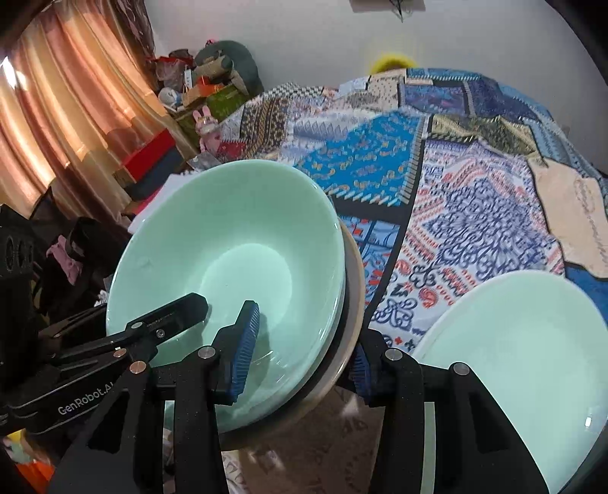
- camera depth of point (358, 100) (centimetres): 53
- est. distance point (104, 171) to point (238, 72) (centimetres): 102
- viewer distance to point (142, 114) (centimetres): 110
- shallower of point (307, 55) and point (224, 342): point (224, 342)
